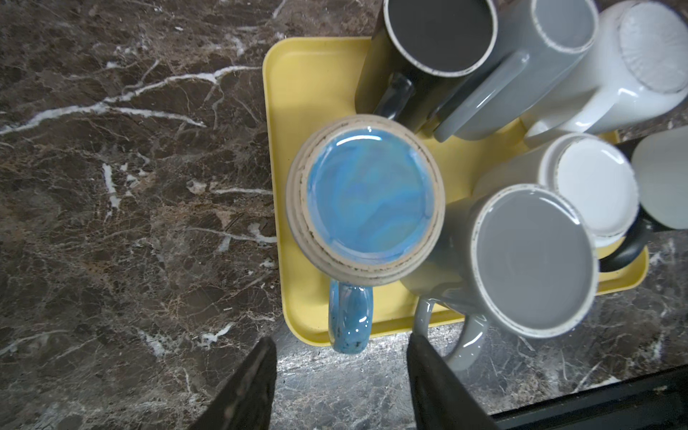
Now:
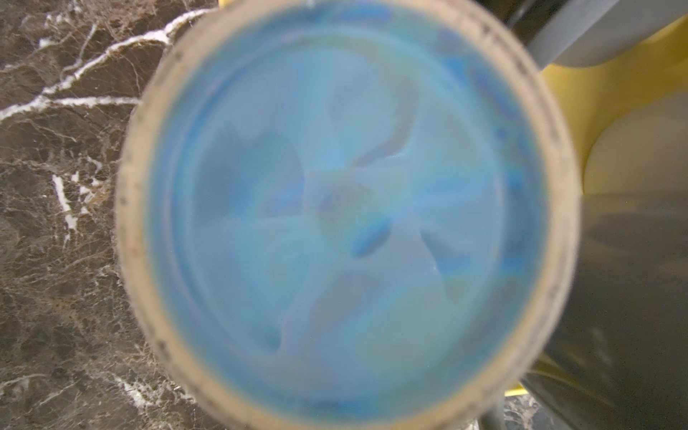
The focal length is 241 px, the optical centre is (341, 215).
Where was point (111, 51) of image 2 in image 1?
[169, 80]
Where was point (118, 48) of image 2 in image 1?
[175, 79]
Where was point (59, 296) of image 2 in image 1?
[93, 262]
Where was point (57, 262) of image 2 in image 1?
[96, 233]
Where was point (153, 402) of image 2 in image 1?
[171, 350]
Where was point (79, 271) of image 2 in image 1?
[116, 241]
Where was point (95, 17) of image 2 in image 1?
[159, 55]
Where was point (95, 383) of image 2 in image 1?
[118, 336]
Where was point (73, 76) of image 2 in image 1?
[133, 93]
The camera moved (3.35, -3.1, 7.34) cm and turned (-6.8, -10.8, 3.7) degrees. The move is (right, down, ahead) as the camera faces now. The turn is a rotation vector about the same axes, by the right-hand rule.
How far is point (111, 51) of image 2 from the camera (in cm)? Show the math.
Same point in image 1: (169, 80)
Lens distortion: small, but non-square pixels can throw off triangulation
Estimated depth ≈ 17.0 cm
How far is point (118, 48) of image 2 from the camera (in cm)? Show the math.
Same point in image 1: (175, 79)
Lens distortion: small, but non-square pixels can throw off triangulation
Estimated depth ≈ 16.9 cm
